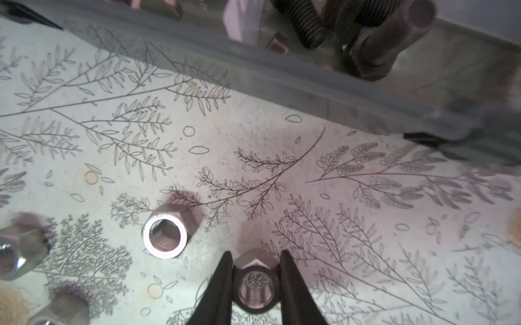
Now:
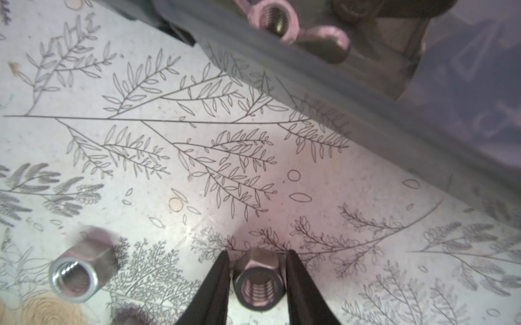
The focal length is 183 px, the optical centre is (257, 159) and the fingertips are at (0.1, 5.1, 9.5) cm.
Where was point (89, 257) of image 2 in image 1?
[12, 235]
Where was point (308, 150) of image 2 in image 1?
[197, 106]
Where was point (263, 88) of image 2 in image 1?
[148, 60]
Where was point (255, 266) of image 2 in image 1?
[161, 219]
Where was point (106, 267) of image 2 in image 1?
[32, 244]
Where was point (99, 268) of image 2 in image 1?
[24, 245]
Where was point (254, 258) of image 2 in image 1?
[162, 213]
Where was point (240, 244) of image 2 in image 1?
[154, 204]
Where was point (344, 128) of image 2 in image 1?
[223, 81]
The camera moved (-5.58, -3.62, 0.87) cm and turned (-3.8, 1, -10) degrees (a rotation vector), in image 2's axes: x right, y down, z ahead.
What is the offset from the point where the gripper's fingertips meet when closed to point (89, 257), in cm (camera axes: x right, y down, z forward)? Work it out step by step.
In image 1: (12, 235)
Lens distortion: small
Without the rotation = (12, 235) rotated by (3.8, -1, 10) degrees = (-1, 179)
Parallax in x = -1 - 89 = -90 px
Pixels from centre = -1 - 257 = -258 px
Depth = (focal length * move right - pixels from centre * move ahead) / parallax = (183 * (-5.58) - (-258) * 0.87) / (-90) = (-1021.14 - (-224.46)) / (-90) = -796.68 / (-90) = 8.9 cm
Right of the camera: about -8.2 cm
Down from the camera: about 4.5 cm
Offset = (right, down, depth) - fingertips = (-8.2, 4.5, 8.9) - (0.1, 5.1, 9.5) = (-8.3, -0.6, -0.6) cm
Between the fingers? no
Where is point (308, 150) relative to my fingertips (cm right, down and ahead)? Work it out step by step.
In image 1: (197, 106)
Lens distortion: small
Without the rotation = (197, 106) rotated by (3.8, -1, 10) degrees = (203, 82)
Parallax in x = 203 - 308 = -105 px
Pixels from centre = 203 - 257 = -54 px
Depth = (focal length * move right - pixels from centre * move ahead) / parallax = (183 * (-5.58) - (-54) * 0.87) / (-105) = (-1021.14 - (-46.98)) / (-105) = -974.16 / (-105) = 9.3 cm
Right of the camera = (x - centre x) * depth / focal length = (308 - 257) * 9.3 / 183 = 2.6 cm
Down from the camera = (y - centre y) * depth / focal length = (150 - 159) * 9.3 / 183 = -0.5 cm
Offset = (right, down, depth) - fingertips = (2.6, -0.5, 9.3) - (0.1, 5.1, 9.5) = (2.5, -5.6, -0.2) cm
Between the fingers? no
